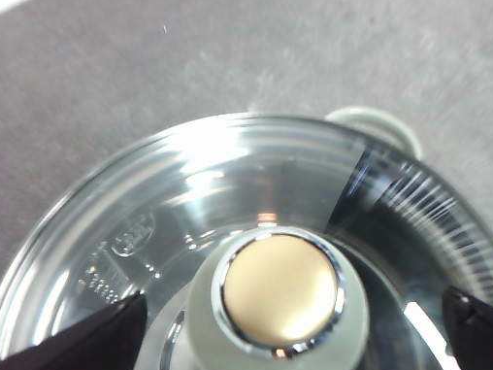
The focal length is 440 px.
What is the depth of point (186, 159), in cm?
24.4
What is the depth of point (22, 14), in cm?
47.1
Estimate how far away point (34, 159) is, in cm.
39.0
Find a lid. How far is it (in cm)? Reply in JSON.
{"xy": [231, 213], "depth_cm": 27.6}
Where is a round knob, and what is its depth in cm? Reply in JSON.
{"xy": [280, 285], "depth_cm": 15.3}
